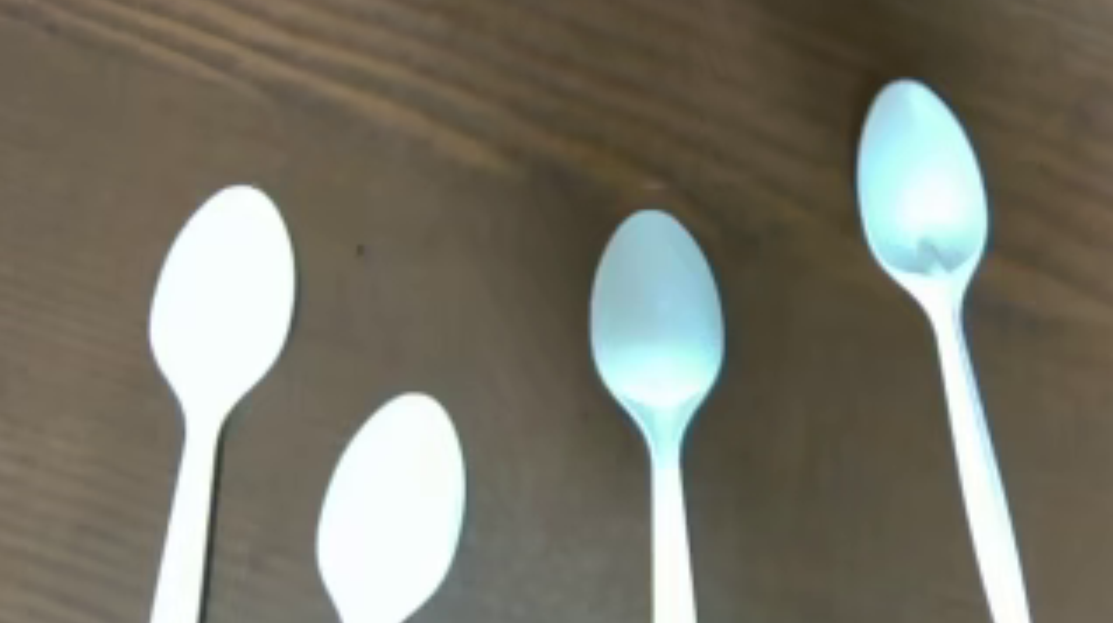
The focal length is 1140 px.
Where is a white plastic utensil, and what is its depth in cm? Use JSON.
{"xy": [922, 194], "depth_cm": 32.9}
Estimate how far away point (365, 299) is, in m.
0.320
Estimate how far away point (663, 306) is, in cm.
32.2
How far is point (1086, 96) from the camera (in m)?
0.351
